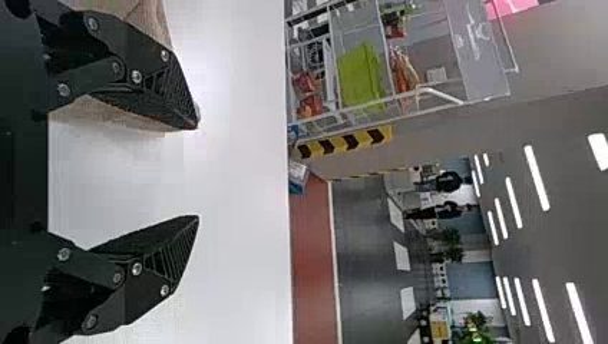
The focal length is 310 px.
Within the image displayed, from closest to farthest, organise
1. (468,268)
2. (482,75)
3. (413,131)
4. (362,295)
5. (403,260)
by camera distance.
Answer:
1. (482,75)
2. (413,131)
3. (362,295)
4. (403,260)
5. (468,268)

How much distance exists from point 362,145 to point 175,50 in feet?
6.690

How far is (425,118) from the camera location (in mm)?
2129

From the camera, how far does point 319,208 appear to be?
2991 millimetres

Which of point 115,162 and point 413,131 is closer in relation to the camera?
point 115,162

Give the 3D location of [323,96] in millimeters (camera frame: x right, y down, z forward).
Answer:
(96, -487, 2051)

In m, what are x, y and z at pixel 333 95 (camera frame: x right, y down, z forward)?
(0.167, -0.511, 2.110)

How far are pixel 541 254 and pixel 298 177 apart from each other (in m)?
6.147

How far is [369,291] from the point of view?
4.027 metres

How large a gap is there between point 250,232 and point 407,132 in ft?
6.515

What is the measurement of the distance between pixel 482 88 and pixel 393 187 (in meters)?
5.464

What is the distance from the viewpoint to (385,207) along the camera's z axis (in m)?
6.167

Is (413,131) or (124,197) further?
(413,131)

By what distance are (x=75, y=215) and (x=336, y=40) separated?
80.90 inches

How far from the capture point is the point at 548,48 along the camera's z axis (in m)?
1.905

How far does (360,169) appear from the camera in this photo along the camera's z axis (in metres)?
2.846

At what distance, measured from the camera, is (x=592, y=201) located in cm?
369.0

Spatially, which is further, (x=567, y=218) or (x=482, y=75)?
(x=567, y=218)

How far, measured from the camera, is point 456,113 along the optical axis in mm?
2048

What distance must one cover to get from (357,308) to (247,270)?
11.323 ft

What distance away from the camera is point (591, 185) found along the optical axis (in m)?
3.666

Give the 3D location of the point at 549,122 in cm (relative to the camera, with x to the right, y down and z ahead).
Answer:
(166.0, -33.2, 212.2)

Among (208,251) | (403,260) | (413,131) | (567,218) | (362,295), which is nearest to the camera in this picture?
(208,251)
